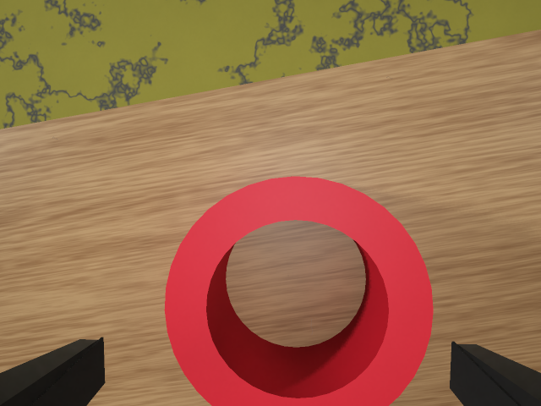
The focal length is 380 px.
Point (396,316) is how far from the camera? -> It's 15.5 cm away.
So how far away from us is point (420,18) in this picture? -> I'd estimate 19.4 cm.
Point (203,388) and point (537,293): which of them is farther from the lens? -> Point (537,293) is the more distant one.
At what distance from the camera does point (239,375) appear? -> Roughly 16.1 cm.
